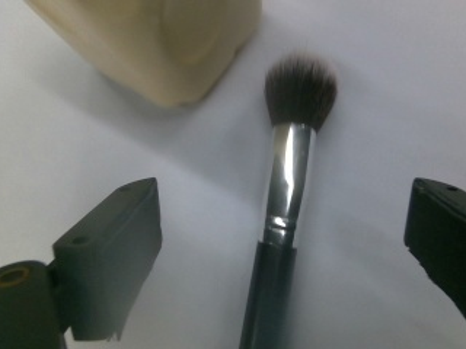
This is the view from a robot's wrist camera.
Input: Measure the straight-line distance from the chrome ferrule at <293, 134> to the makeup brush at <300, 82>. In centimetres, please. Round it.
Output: approx. 2cm
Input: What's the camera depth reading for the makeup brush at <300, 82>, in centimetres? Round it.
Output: approx. 13cm
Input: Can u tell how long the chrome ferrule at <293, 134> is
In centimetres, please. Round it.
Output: approx. 5cm
